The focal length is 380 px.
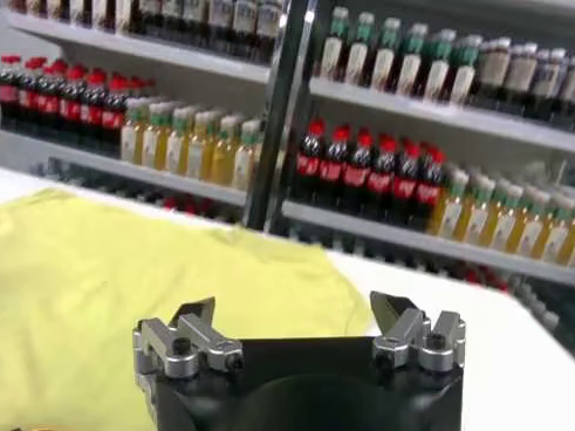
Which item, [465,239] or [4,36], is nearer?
[465,239]

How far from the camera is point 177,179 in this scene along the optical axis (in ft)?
2.858

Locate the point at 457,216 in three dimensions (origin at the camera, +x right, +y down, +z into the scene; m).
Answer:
(0.378, 0.001, 0.852)

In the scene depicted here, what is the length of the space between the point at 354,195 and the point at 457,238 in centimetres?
25.3

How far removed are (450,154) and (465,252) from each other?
12.41 inches

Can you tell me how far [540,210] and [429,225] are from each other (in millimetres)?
242

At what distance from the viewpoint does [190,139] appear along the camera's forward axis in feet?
2.868

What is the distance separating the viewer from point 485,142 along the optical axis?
1033 millimetres

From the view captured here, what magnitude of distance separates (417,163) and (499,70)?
10.47 inches

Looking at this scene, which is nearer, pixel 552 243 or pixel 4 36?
pixel 552 243

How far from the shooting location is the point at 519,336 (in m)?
0.400

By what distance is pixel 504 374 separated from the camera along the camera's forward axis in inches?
13.39

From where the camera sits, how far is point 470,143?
40.69 inches

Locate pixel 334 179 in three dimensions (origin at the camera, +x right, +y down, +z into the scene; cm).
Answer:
(10.4, -7.9, 85.3)

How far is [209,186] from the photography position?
0.867 m

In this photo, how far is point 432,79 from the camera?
824mm

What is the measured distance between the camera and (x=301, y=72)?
33.44 inches

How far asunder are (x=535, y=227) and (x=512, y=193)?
93 mm

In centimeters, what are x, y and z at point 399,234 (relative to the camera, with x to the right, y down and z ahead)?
(24.9, 4.3, 84.9)

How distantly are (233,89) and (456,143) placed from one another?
0.622 metres
